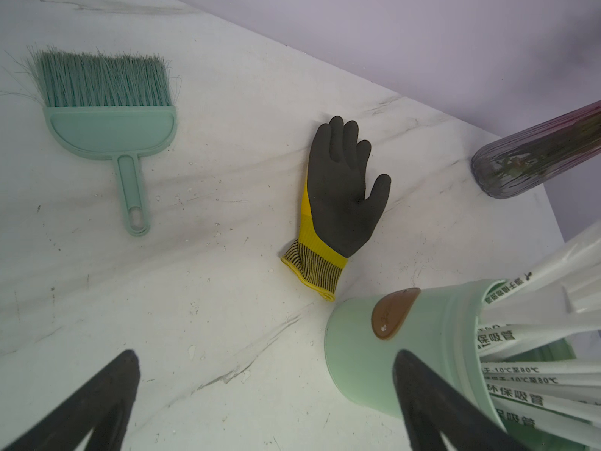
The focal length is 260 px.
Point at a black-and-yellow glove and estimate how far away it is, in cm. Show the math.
Pixel: (339, 216)
Opposite edges: (302, 200), (378, 220)
Apparent span = √((378 - 302)² + (220 - 200)²) = 79 px
True span ≈ 10.2 cm
Depth = focal length × true span / apparent span = 260 × 10.2 / 79 = 33.6 cm
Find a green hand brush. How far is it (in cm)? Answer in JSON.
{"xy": [109, 110], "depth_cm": 26.0}
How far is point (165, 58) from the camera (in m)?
0.315
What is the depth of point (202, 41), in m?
0.344
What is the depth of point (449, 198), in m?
0.444
